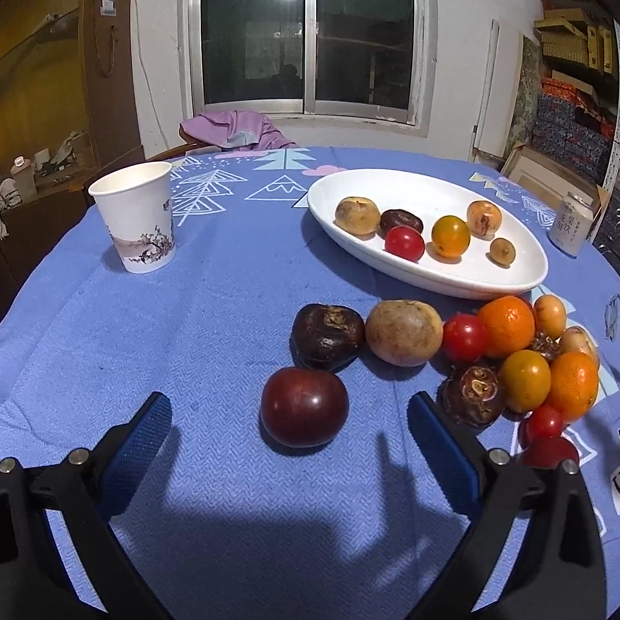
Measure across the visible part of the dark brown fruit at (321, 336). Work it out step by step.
Physical span ≈ 4.1 cm
Edges: (291, 334), (363, 341)
Apparent span = √((363 - 291)² + (341 - 334)²) = 72 px
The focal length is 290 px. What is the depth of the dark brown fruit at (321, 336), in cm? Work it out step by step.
Depth = focal length × physical span / apparent span = 290 × 4.1 / 72 = 16.5 cm
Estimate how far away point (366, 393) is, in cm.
15.5
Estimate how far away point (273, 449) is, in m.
0.132
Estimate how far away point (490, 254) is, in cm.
23.8
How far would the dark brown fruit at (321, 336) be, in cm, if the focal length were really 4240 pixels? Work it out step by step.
Depth = focal length × physical span / apparent span = 4240 × 4.1 / 72 = 241.4 cm
